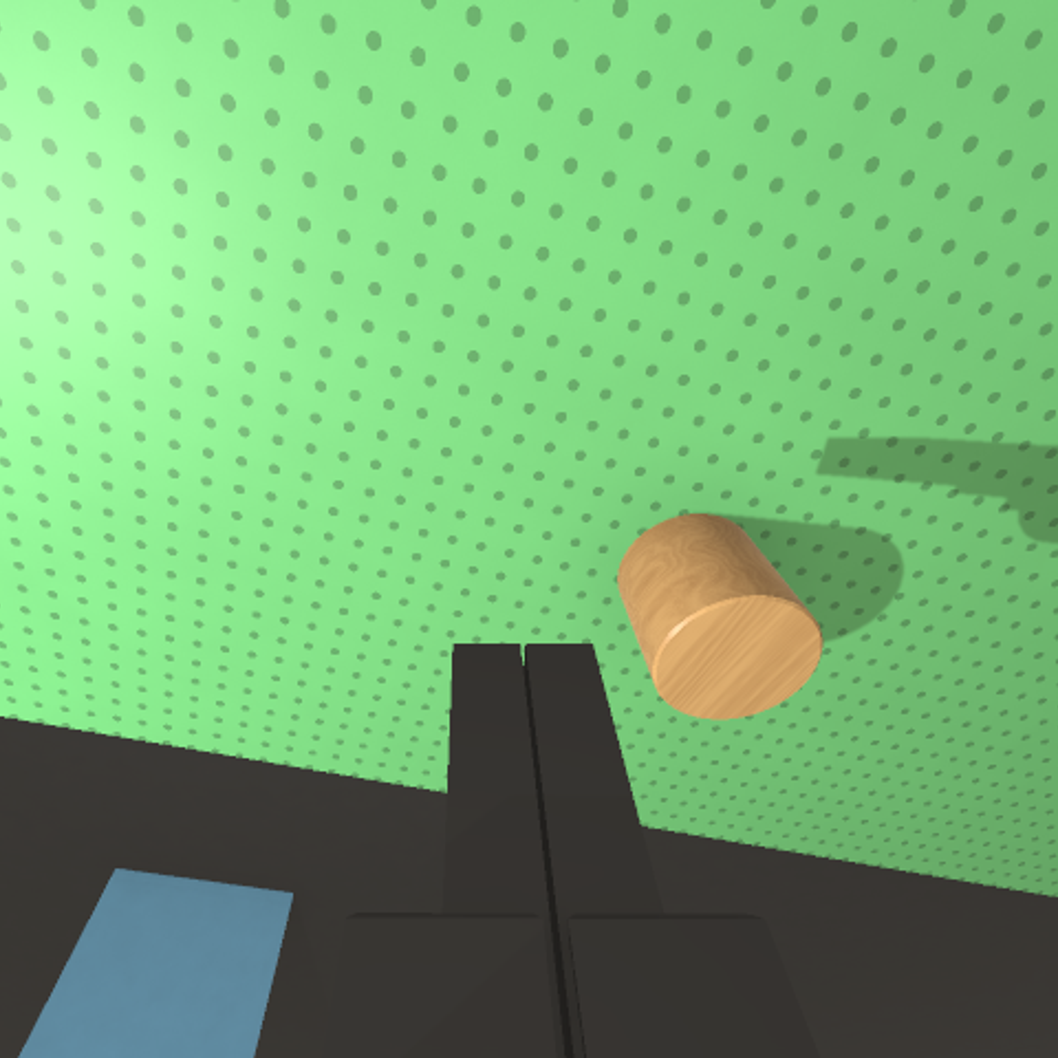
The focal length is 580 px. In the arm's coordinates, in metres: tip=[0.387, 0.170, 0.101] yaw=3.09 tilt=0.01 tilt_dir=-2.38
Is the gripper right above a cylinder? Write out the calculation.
Cylinder: pixel (715, 618)
Spot straight below the gripper: (493, 431)
Offset right in the picture ≈ 0.071 m
Offset up in the picture ≈ -0.043 m
Picture right, in the arm's axes = (cos(yaw), sin(yaw)) = (cos(3.09), sin(3.09)) = (-0.999, 0.052)
Picture up, in the arm's axes = (-sin(yaw), cos(yaw)) = (-0.052, -0.999)
Move = offset right * picture right + offset up * picture up = 0.071 * (-0.999, 0.052) + (-0.043) * (-0.052, -0.999) = (-0.069, 0.047) m
New position = tip + move = (0.387, 0.170) + (-0.069, 0.047) = (0.318, 0.217) m
Length of the move = sqrt((-0.069)^2 + 0.047^2) = 0.083 m
Lined up (within 0.02 m)? 0.083 >= 0.02, so no
